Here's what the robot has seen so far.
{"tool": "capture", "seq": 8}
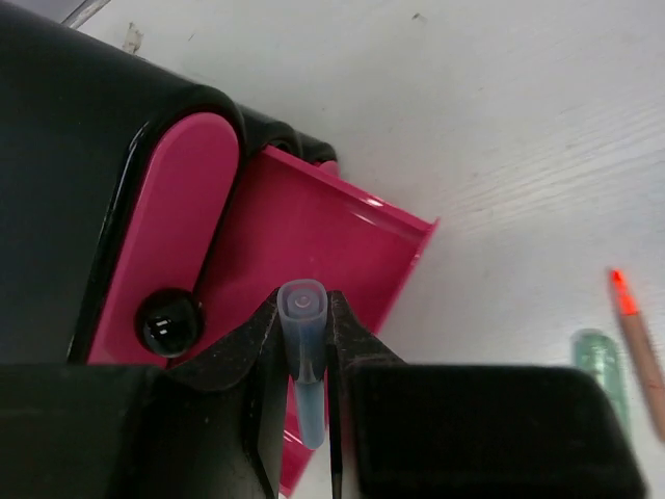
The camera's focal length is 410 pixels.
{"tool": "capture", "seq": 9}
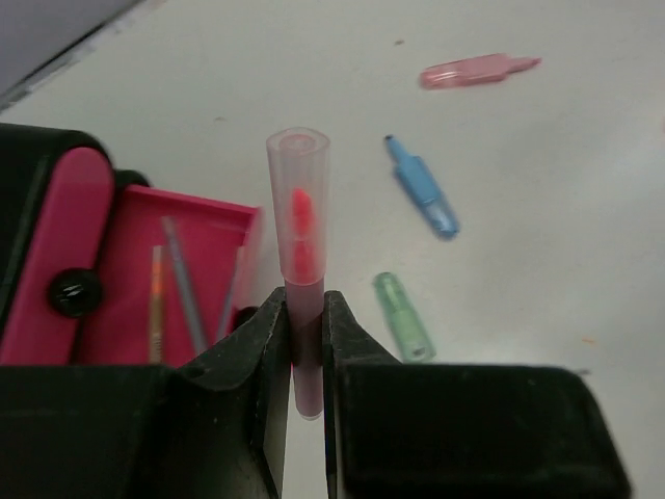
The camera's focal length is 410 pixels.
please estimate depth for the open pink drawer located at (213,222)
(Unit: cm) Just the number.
32.1
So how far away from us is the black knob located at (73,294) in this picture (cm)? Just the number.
23.3
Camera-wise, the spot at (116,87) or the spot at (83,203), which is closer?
spot at (83,203)
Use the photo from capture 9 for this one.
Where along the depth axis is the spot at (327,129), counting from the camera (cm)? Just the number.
41.4
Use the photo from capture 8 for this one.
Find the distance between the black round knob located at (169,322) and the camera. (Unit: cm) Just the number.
17.2
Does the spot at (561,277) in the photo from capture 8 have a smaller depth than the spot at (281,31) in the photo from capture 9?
Yes
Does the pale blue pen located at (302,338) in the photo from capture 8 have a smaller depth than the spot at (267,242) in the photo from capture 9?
Yes
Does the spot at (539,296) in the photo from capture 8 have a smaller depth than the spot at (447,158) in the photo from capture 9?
Yes
